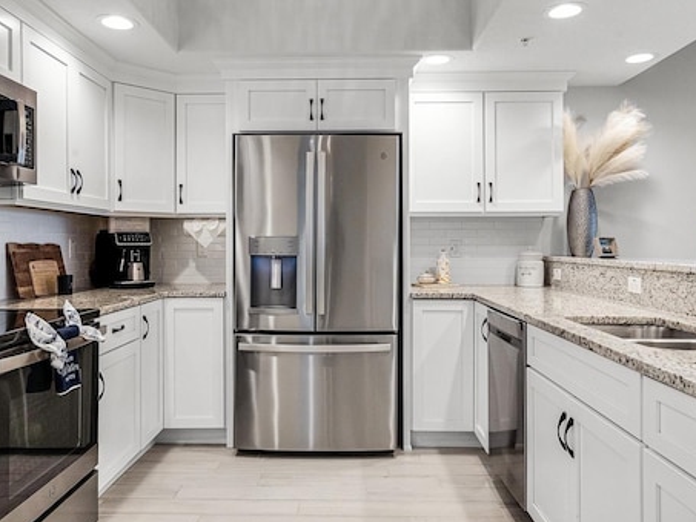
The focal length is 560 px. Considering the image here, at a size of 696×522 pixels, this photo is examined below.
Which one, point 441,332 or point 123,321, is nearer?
point 123,321

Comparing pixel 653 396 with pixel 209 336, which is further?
pixel 209 336

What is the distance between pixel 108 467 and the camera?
8.31 ft

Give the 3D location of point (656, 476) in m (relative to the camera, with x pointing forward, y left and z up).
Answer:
(1.31, -0.70, -0.49)

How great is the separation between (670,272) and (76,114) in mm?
2821

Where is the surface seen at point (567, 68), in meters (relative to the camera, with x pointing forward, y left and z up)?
(3.33, -1.31, 1.15)

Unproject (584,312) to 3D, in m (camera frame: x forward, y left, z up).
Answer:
(2.28, -0.95, -0.20)

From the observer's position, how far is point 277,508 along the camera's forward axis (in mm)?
2516

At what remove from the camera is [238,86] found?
3.17 m

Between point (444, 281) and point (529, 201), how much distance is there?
0.72 metres

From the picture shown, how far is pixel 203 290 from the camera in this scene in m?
3.28

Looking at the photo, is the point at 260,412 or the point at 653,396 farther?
the point at 260,412

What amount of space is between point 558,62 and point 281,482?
2743 millimetres

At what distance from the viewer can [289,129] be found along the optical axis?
315cm

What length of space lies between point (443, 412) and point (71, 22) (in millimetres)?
2771

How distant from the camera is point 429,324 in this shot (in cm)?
320

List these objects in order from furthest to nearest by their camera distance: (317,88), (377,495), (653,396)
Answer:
(317,88)
(377,495)
(653,396)

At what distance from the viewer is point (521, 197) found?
3487 millimetres

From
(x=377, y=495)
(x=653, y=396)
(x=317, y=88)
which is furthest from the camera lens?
(x=317, y=88)

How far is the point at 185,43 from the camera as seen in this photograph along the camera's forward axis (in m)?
3.06

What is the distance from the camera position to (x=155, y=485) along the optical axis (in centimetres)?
275

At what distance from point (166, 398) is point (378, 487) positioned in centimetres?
132

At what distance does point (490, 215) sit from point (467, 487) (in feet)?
5.27
